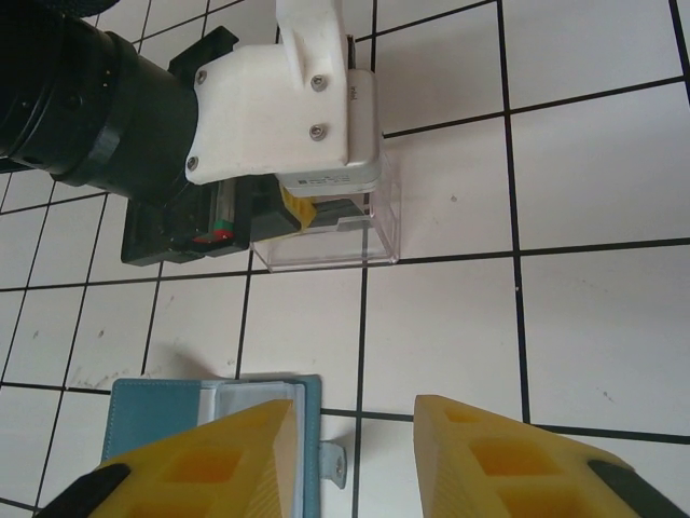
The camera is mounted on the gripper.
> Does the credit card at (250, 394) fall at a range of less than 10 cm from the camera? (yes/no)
No.
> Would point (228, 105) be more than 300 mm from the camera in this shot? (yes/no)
No.
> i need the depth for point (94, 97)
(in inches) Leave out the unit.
5.7
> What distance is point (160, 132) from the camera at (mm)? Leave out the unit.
163
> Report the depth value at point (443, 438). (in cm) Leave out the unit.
7.0
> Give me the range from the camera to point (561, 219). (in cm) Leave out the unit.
25.5
